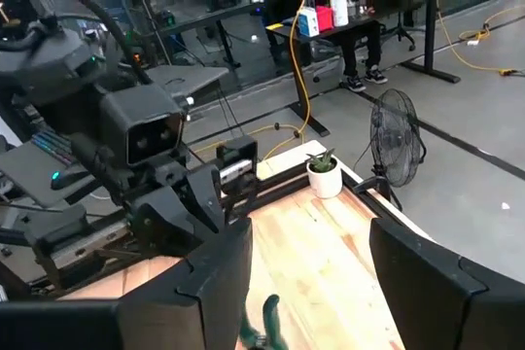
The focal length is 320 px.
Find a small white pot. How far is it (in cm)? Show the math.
Position in the image: (325, 181)
Endpoints: (309, 182), (341, 176)
Apparent size = sqrt((341 - 309)^2 + (182 - 176)^2) = 33 px
Real size: about 7.6 cm
Distance = focal length * real size / apparent size = 320 * 7.6 / 33 = 73.7 cm
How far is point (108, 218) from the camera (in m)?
0.225
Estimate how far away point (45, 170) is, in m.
1.014
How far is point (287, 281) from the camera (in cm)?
58.3
